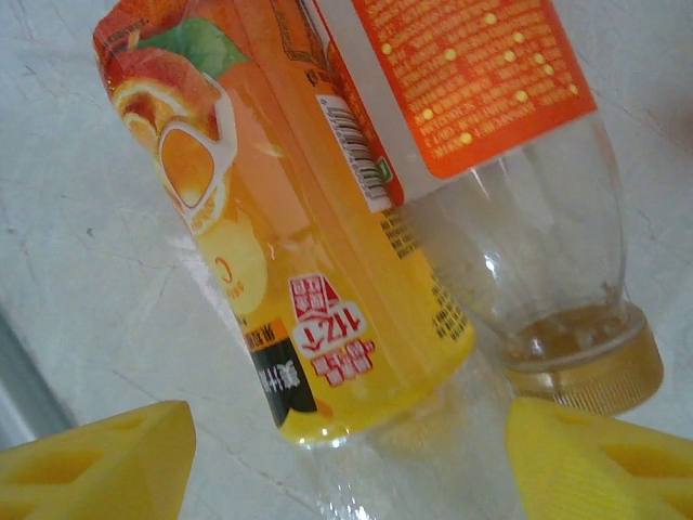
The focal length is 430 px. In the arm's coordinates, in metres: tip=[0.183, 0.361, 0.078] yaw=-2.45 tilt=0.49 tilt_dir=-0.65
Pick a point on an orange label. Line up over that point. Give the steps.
Orange label: pixel (478, 108)
Where the gripper would land: (350, 416)
Error right in the image ≈ 0.029 m
Error up in the image ≈ 0.068 m
Image right, in the arm's axes = (cos(yaw), sin(yaw)) = (cos(-2.45), sin(-2.45)) = (-0.770, -0.638)
Image up, in the arm's axes = (-sin(yaw), cos(yaw)) = (0.638, -0.770)
Move = error right × image right + error up × image up = 0.029 × (-0.770, -0.638) + 0.068 × (0.638, -0.770) = (0.021, -0.071) m
Target = tip + move = (0.183, 0.361) + (0.021, -0.071) = (0.204, 0.290) m
Distance to move = √(0.021² + (-0.071)²) = 0.074 m
Lined up to begin with (within 0.02 m)? 0.074 ≥ 0.02, so no
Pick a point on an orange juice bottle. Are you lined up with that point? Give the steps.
Orange juice bottle: pixel (314, 249)
Where the gripper would land: (350, 416)
Error right in the image ≈ -0.009 m
Error up in the image ≈ 0.038 m
Image right, in the arm's axes = (cos(yaw), sin(yaw)) = (cos(-2.45), sin(-2.45)) = (-0.770, -0.638)
Image up, in the arm's axes = (-sin(yaw), cos(yaw)) = (0.638, -0.770)
Move = error right × image right + error up × image up = -0.009 × (-0.770, -0.638) + 0.038 × (0.638, -0.770) = (0.031, -0.024) m
Target = tip + move = (0.183, 0.361) + (0.031, -0.024) = (0.214, 0.337) m
Distance to move = √(0.031² + (-0.024)²) = 0.039 m
Lined up (within 0.02 m)? 0.039 ≥ 0.02, so no
